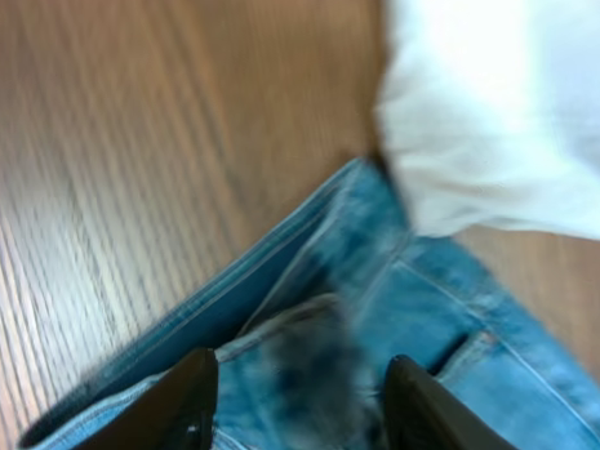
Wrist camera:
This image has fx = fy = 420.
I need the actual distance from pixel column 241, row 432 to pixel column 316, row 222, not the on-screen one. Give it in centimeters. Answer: Around 12.3 cm
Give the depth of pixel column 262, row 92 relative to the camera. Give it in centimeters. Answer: Around 21.5 cm
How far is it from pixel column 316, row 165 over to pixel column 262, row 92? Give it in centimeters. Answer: Around 4.7 cm
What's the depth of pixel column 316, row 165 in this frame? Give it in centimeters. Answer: Around 21.9 cm
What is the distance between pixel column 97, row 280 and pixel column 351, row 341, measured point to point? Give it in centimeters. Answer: Around 14.0 cm
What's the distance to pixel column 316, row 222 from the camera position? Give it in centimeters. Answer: Around 22.2 cm
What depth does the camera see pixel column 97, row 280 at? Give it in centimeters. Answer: Around 22.3 cm
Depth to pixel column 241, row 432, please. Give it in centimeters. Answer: Around 23.0 cm
